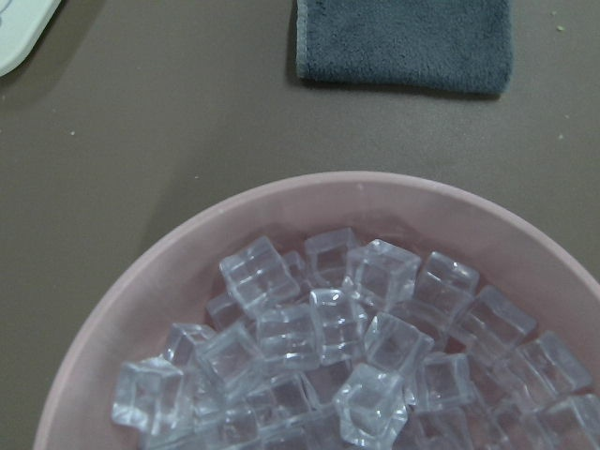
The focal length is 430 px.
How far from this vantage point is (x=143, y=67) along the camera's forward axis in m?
0.254

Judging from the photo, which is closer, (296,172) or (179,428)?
(179,428)

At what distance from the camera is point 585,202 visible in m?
0.246

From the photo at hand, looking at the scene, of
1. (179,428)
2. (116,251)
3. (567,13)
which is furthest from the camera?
(567,13)

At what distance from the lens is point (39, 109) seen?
0.817 ft

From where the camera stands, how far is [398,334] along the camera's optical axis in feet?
0.589

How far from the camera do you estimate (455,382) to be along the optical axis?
180mm

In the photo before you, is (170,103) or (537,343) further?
(170,103)

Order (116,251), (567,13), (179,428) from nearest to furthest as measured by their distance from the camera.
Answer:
(179,428) → (116,251) → (567,13)

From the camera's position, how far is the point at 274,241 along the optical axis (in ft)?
0.623

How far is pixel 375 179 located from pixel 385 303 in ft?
0.173

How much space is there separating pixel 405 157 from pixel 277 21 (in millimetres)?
112

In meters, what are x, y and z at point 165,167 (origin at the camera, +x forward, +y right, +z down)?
(0.246, -0.077, -0.032)

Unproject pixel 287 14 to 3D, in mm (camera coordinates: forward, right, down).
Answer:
(259, -8, -125)

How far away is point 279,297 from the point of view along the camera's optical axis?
0.183 meters

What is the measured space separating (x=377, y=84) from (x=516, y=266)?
0.418 ft

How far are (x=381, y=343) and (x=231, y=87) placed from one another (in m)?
0.166

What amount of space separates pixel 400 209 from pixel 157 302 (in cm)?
11.1

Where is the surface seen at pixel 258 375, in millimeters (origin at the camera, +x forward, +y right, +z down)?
(176, -17, 62)

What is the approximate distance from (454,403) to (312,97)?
0.175 m

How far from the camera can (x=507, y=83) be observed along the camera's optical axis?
9.73 inches

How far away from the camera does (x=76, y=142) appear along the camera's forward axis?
0.810 ft

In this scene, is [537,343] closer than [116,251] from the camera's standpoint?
Yes
